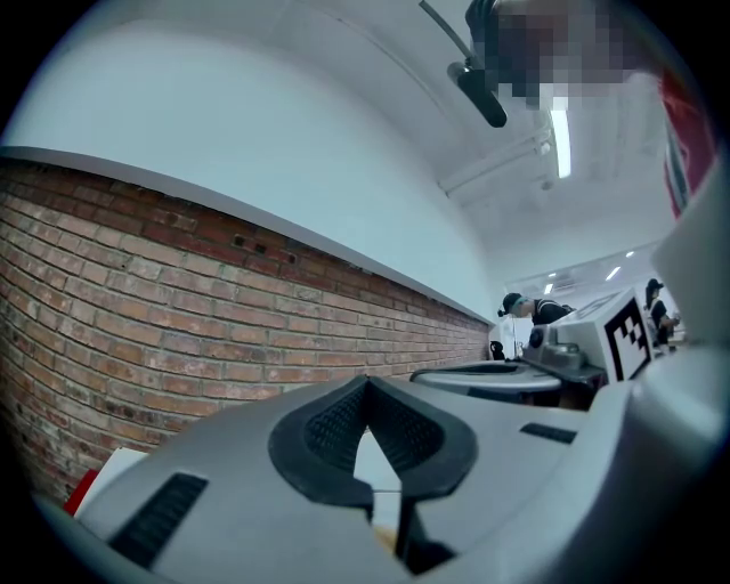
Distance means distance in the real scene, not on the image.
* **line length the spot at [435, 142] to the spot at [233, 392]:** 265.5 centimeters
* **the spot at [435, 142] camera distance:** 156.2 centimeters
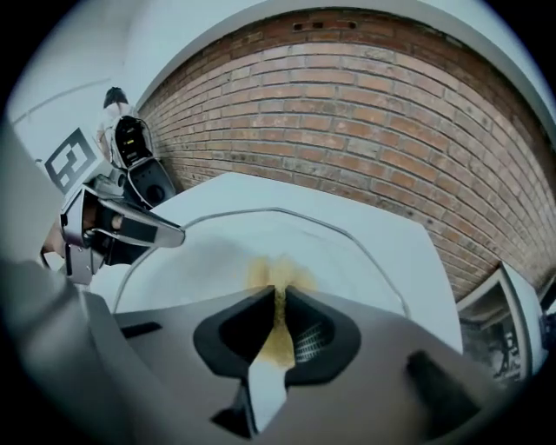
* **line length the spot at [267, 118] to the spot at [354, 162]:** 39.9 centimeters
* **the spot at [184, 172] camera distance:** 98.3 centimeters
